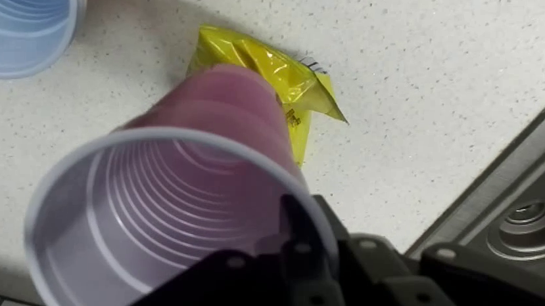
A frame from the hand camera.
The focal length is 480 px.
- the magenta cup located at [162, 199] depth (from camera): 8 in
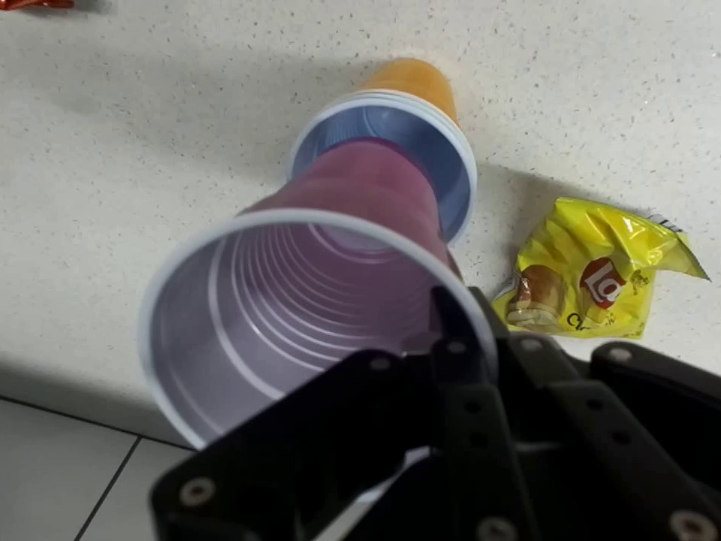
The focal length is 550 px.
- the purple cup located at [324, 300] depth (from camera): 9 in
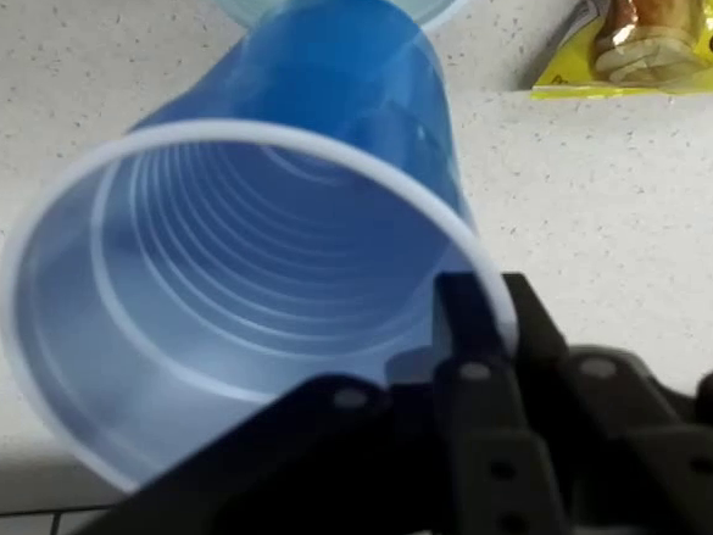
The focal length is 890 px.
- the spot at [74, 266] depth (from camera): 7 in
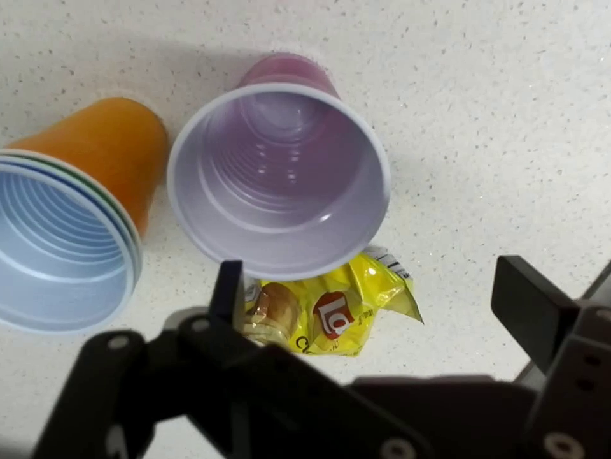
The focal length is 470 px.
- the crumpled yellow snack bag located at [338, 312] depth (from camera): 12 in
